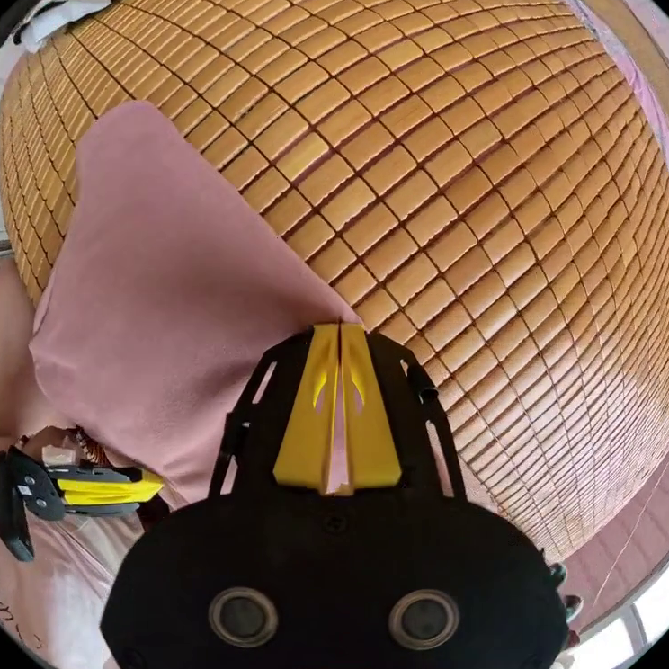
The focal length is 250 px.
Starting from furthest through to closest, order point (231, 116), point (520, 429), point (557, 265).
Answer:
point (520, 429), point (557, 265), point (231, 116)

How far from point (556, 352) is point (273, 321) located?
22.7 cm

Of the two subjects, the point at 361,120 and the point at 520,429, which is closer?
the point at 361,120

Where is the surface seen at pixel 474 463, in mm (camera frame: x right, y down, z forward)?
(130, 121, 197)

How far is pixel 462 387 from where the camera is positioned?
6.94 inches

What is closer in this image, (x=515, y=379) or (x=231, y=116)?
(x=231, y=116)

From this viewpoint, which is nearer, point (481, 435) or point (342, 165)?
point (342, 165)

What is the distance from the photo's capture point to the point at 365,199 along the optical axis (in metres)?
0.135

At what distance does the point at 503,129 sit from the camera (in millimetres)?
113

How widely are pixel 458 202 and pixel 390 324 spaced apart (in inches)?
3.54

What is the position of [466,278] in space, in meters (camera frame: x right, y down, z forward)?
(0.088, -0.037, 0.152)

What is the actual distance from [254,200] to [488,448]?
27.0cm

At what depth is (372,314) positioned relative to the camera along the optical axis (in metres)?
0.158

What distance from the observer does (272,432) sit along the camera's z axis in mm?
70

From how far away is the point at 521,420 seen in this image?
0.609 ft

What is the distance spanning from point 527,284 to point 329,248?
0.147 m

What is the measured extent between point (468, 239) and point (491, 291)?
4.1 centimetres

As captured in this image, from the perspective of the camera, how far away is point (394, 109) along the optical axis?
11.3 cm

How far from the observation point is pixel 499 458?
0.648 feet

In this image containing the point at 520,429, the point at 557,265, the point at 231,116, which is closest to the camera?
the point at 231,116

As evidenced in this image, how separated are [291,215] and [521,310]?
17.5 centimetres

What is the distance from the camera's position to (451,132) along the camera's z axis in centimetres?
11.8

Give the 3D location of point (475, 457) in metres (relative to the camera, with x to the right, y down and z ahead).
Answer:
(0.128, 0.113, 0.195)
